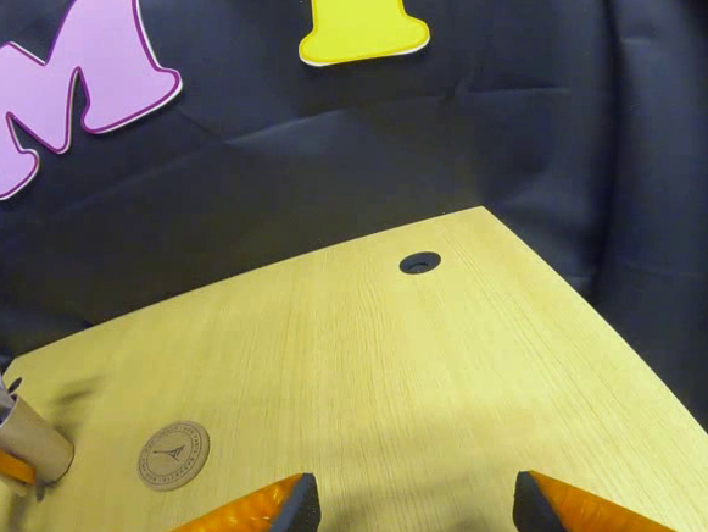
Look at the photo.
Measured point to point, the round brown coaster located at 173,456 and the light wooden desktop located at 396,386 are 22.5 centimetres apart.
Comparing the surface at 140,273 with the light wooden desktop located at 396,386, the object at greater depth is the surface at 140,273.
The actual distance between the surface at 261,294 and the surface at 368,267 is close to 15.8 centimetres.
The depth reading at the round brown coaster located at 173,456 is 29.8 centimetres.
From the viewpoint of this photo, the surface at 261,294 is 54.4 centimetres away.
